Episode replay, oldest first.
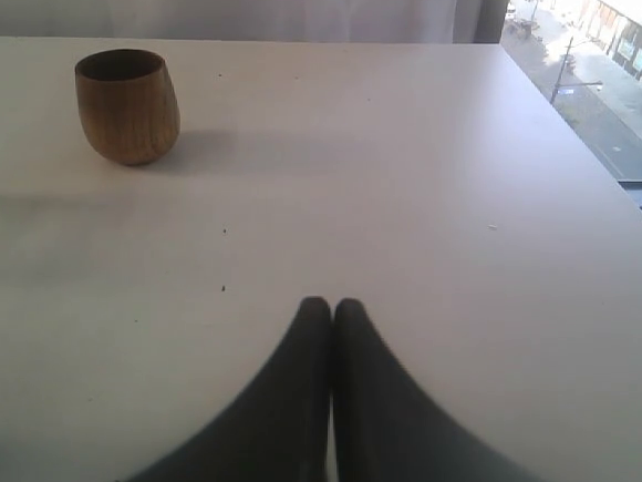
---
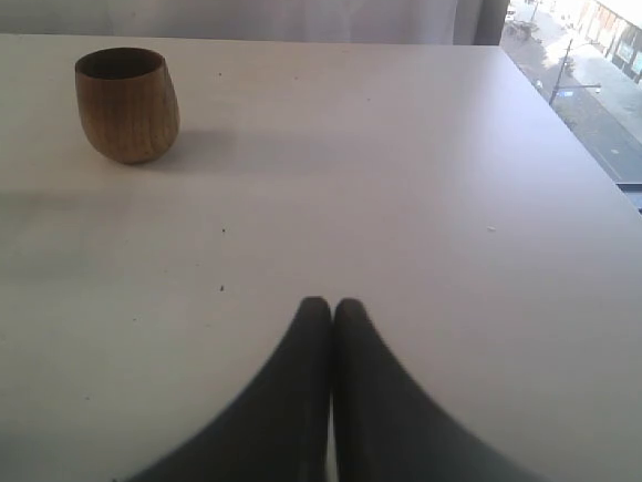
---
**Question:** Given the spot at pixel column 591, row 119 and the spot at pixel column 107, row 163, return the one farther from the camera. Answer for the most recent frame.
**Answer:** The spot at pixel column 591, row 119.

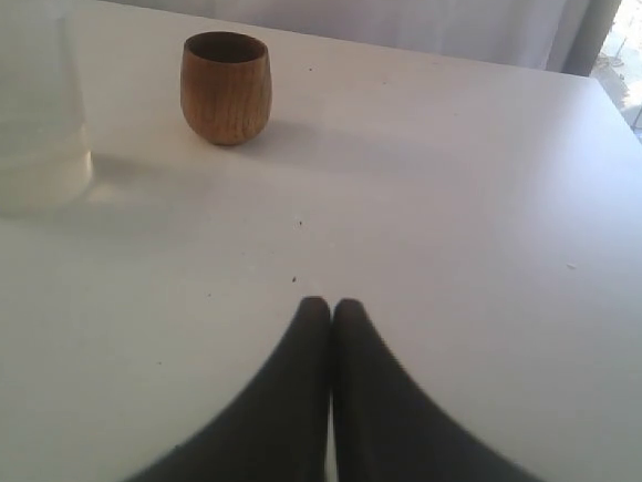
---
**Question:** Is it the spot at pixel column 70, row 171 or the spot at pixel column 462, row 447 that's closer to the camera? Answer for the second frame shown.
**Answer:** The spot at pixel column 462, row 447.

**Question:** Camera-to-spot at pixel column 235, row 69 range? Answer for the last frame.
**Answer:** 412 millimeters.

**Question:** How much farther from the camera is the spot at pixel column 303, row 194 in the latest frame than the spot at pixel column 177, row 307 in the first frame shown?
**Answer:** 90 millimeters.

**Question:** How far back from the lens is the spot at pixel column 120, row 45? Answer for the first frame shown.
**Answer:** 683 millimeters.

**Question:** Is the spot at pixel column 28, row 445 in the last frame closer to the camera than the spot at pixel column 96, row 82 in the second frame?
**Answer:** Yep.

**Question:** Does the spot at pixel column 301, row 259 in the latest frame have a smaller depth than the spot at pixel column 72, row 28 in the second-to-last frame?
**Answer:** Yep.

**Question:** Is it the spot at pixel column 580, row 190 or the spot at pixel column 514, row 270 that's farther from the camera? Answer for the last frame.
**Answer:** The spot at pixel column 580, row 190.

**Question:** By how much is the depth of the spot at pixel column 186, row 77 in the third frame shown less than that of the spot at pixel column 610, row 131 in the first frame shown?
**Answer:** 1551 millimeters.

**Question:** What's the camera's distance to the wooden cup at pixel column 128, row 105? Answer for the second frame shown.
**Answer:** 414 millimeters.

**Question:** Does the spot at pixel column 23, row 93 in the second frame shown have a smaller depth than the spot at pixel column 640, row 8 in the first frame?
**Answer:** Yep.

